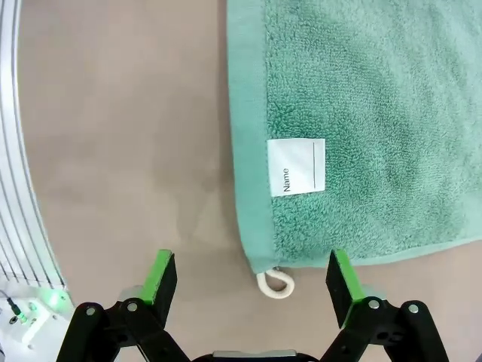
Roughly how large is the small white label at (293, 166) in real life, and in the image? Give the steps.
Real span ≈ 3.2 cm
Edge pixels: (268, 168), (324, 165)
Apparent span = sqrt((324 - 268)^2 + (168 - 165)^2) = 56 px
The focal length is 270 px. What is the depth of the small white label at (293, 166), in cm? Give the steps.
Distance = focal length * real span / apparent span = 270 * 3.2 / 56 = 15.4 cm
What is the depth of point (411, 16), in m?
0.119
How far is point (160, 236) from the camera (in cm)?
16.2
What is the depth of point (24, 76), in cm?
12.2
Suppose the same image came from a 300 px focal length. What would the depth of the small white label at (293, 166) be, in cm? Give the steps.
Distance = focal length * real span / apparent span = 300 * 3.2 / 56 = 17.1 cm
